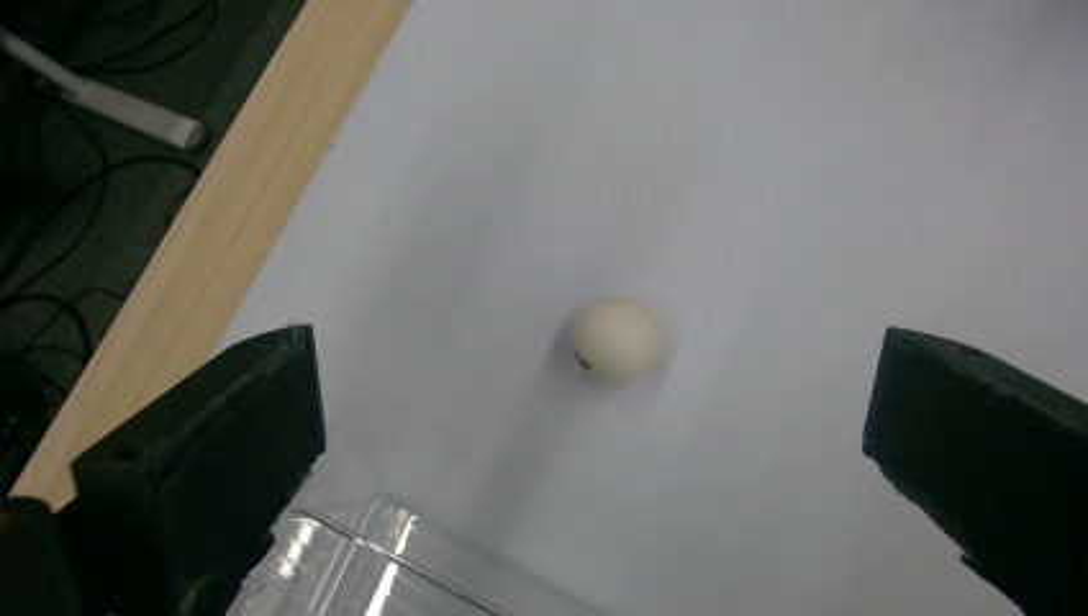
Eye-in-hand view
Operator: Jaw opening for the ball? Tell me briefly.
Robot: Looks like 40 millimetres.
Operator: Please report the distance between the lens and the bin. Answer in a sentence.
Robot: It's 279 millimetres away.
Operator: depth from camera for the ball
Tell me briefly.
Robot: Roughly 248 millimetres from the viewpoint.
